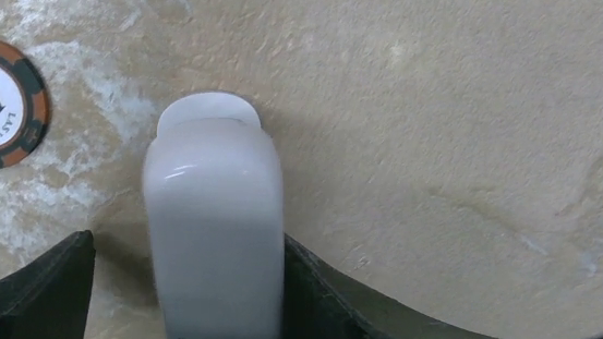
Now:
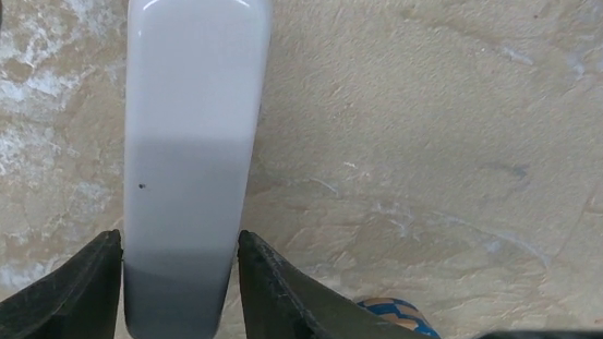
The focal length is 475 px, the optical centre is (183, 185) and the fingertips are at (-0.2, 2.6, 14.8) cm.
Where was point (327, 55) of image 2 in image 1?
[353, 214]
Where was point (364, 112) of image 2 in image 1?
[379, 272]
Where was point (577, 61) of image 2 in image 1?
[590, 260]
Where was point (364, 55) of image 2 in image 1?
[388, 220]
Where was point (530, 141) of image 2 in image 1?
[535, 323]
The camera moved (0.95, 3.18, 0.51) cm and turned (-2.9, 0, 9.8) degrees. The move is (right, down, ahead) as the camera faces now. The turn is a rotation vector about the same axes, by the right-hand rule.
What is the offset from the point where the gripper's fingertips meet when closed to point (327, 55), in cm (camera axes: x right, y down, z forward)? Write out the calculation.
In image 1: (353, 214)
Lens distortion: small
Corrected for the turn = (353, 214) rotated by (2.9, 0, -9.8) degrees = (353, 161)
Parallax in y = 161 - 55 = 106 px
Pixels from centre = 161 - 185 = -24 px
Depth = (focal length * move down - pixels from centre * move ahead) / parallax = (475 * 3.18 - (-24) * 0.51) / 106 = (1510.5 - (-12.24)) / 106 = 1522.74 / 106 = 14.4 cm
Right of the camera = (x - centre x) * depth / focal length = (327 - 183) * 14.4 / 475 = 4.4 cm
Down from the camera = (y - centre y) * depth / focal length = (55 - 185) * 14.4 / 475 = -3.9 cm
Offset = (right, down, depth) - fingertips = (4.4, -3.9, 14.4) - (-0.2, 2.6, 14.8) = (4.6, -6.5, -0.4) cm
Between the fingers? no
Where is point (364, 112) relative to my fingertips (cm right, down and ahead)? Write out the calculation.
In image 1: (379, 272)
Lens distortion: small
Corrected for the turn = (379, 272) rotated by (2.9, 0, -9.8) degrees = (388, 213)
Parallax in y = 213 - 112 = 101 px
Pixels from centre = 213 - 185 = 28 px
Depth = (focal length * move down - pixels from centre * move ahead) / parallax = (475 * 3.18 - 28 * 0.51) / 101 = (1510.5 - 14.28) / 101 = 1496.22 / 101 = 14.8 cm
Right of the camera = (x - centre x) * depth / focal length = (364 - 183) * 14.8 / 475 = 5.6 cm
Down from the camera = (y - centre y) * depth / focal length = (112 - 185) * 14.8 / 475 = -2.3 cm
Offset = (right, down, depth) - fingertips = (5.6, -2.3, 14.8) - (-0.2, 2.6, 14.8) = (5.8, -4.9, 0.0) cm
Between the fingers? no
